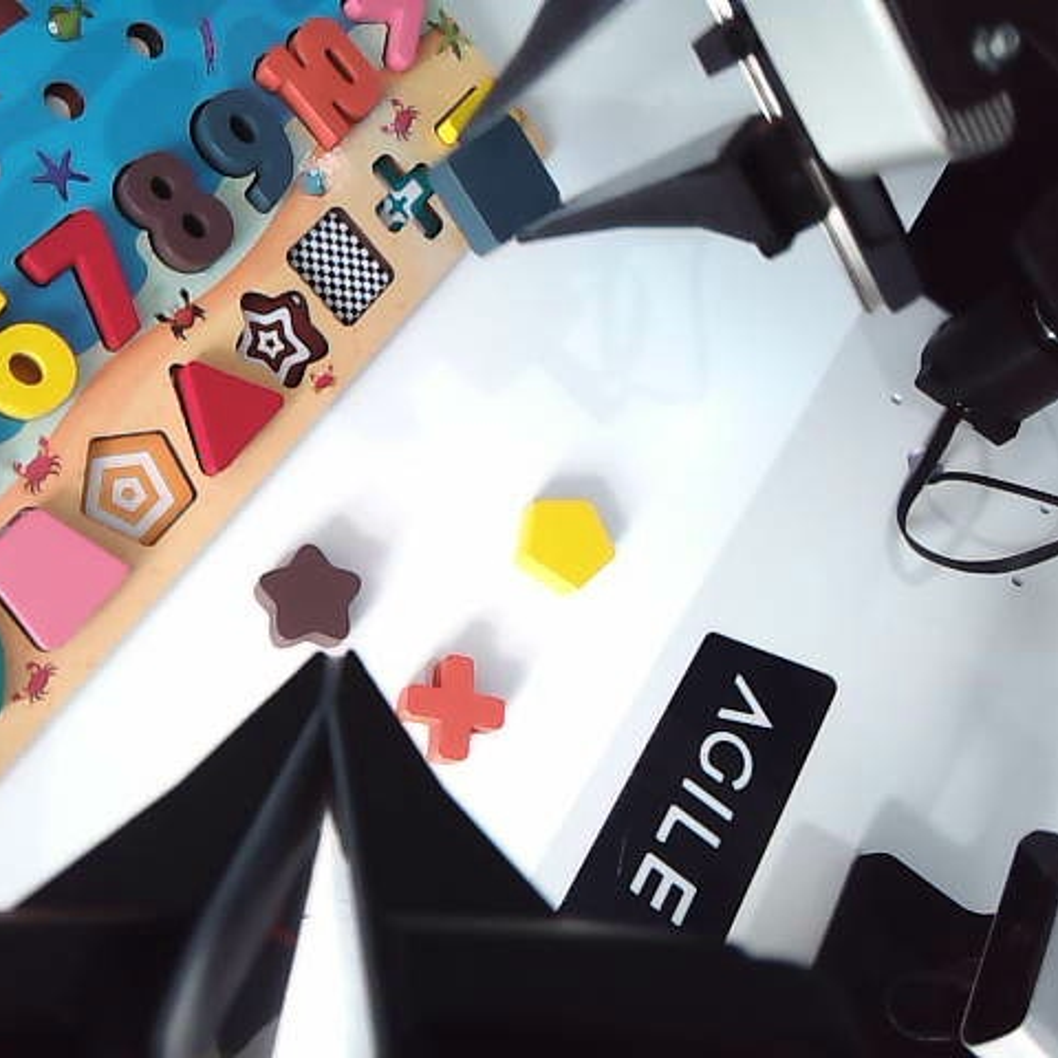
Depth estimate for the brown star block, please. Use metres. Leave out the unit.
0.333
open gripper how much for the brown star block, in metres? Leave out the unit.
0.035
